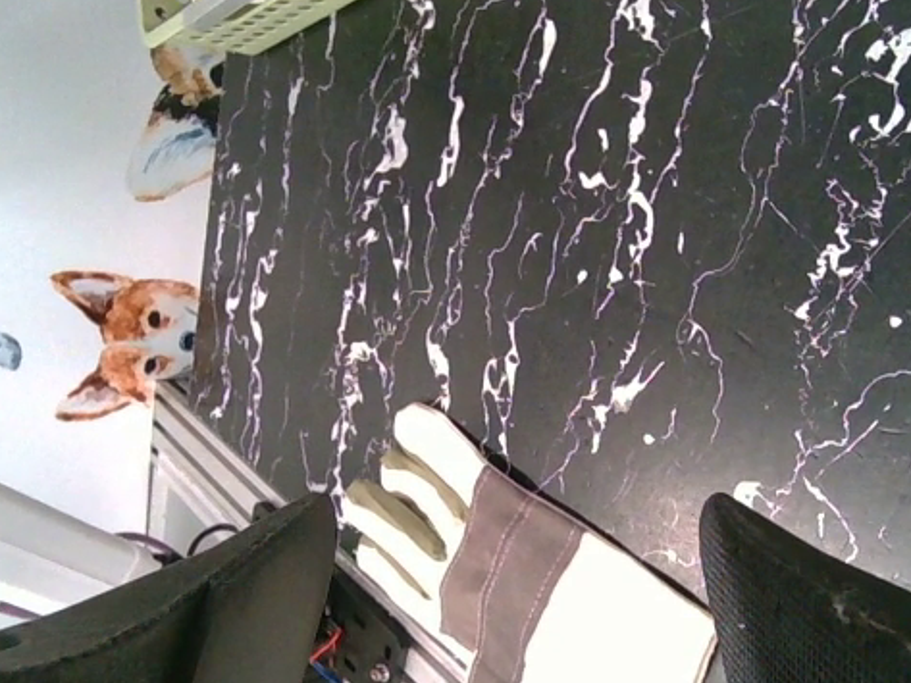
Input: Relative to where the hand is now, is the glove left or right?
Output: Right
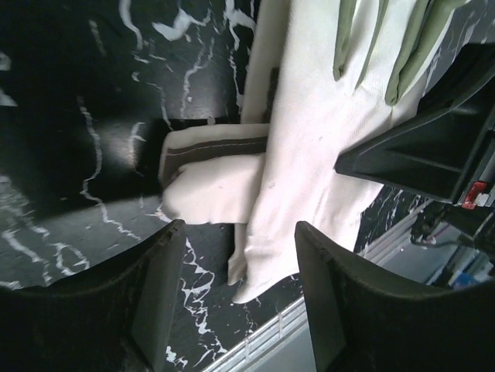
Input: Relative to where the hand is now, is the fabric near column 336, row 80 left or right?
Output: Right
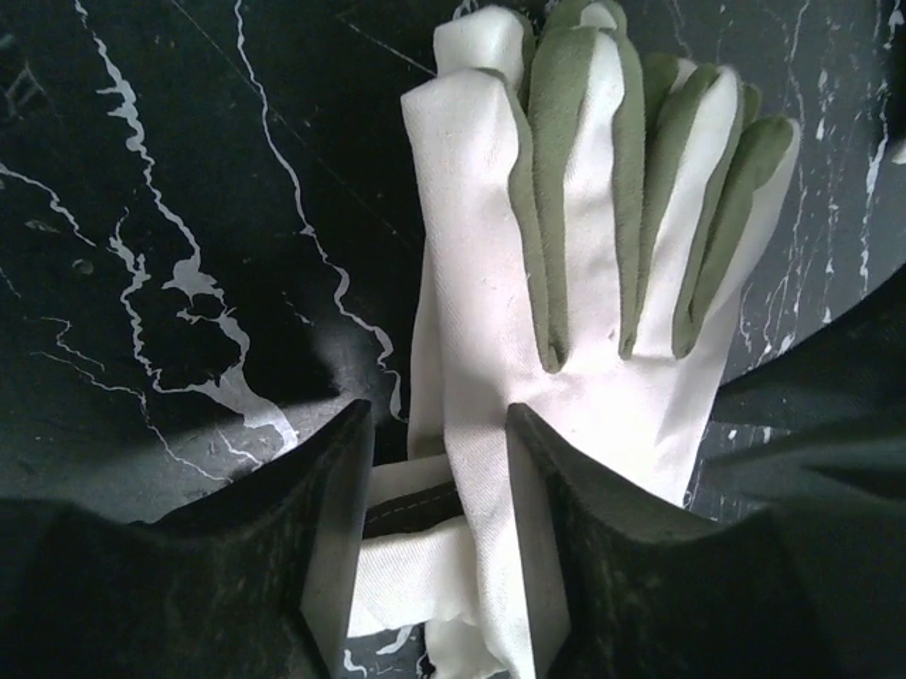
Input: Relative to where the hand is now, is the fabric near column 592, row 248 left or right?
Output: Right
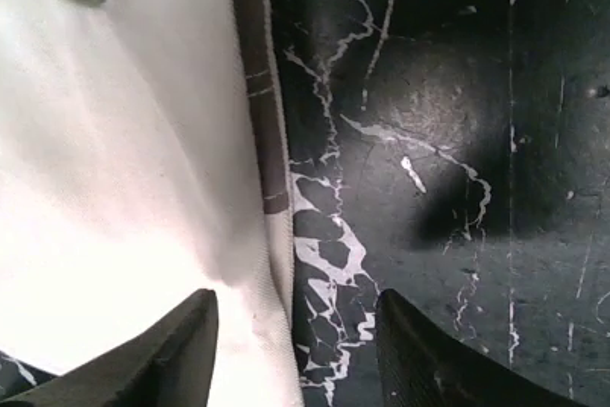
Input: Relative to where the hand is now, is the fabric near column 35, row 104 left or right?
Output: Left
